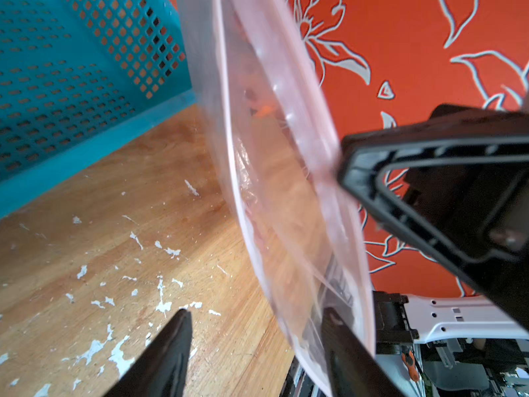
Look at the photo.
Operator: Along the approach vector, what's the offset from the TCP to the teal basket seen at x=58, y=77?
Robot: ~7.9 inches
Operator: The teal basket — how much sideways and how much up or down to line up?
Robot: 8.3 inches left and 3.3 inches up
